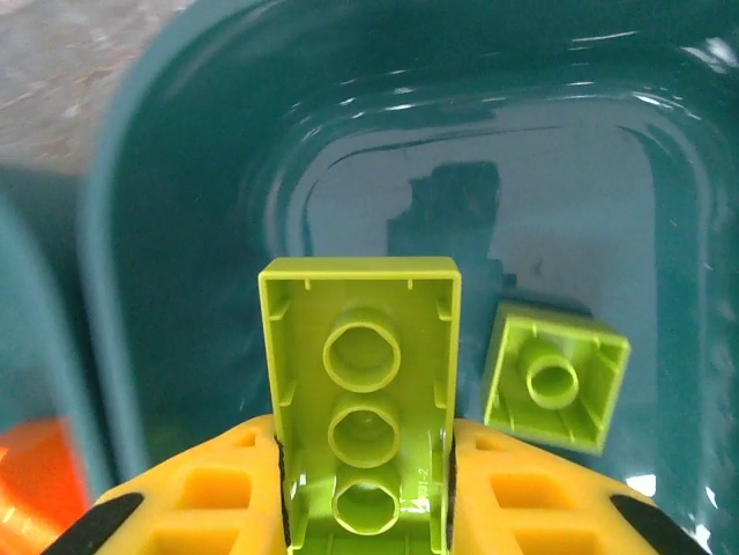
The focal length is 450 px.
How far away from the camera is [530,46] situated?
111 mm

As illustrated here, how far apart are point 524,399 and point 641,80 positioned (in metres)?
0.091

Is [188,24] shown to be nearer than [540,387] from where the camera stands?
Yes

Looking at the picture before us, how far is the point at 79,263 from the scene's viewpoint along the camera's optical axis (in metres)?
0.100

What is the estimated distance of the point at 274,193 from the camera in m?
0.140

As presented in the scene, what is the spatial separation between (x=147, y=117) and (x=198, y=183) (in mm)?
26

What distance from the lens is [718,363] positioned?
0.436 feet

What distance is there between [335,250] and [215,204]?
41mm

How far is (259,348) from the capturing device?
0.483ft

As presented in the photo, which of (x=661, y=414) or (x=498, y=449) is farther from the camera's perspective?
(x=661, y=414)

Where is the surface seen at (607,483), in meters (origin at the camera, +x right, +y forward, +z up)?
(0.034, 0.065, -0.031)

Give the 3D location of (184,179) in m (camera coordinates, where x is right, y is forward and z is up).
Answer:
(-0.045, 0.107, 0.022)

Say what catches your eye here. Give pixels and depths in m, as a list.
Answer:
- smaller lime brick [554, 377]: 0.125 m
- lime green brick [360, 370]: 0.086 m
- dark teal tub [462, 152]: 0.134 m

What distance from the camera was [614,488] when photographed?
0.211 ft

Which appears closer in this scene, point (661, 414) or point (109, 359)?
point (109, 359)

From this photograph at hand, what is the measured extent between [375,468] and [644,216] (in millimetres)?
103

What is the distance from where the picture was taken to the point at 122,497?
6.2 cm

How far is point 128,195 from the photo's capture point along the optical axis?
0.094 m
